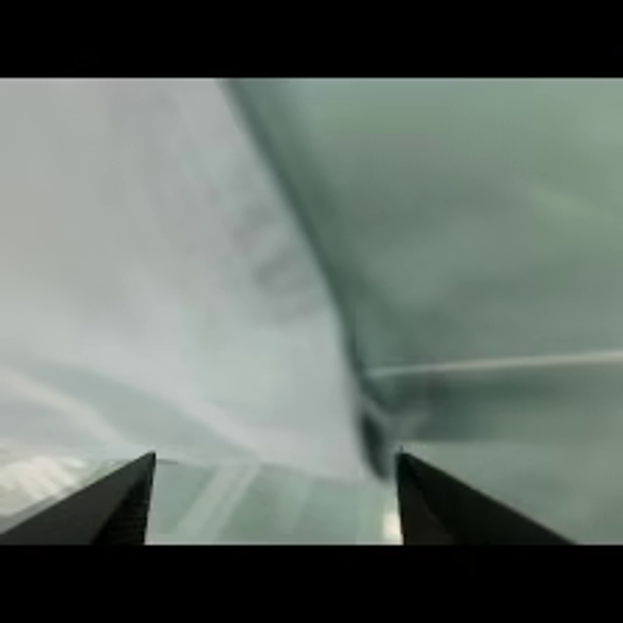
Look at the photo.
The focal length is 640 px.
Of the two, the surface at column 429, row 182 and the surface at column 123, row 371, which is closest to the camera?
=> the surface at column 429, row 182
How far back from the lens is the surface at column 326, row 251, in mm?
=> about 162 millimetres
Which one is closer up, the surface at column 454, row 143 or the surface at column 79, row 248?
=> the surface at column 454, row 143
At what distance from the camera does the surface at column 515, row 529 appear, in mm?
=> about 139 millimetres
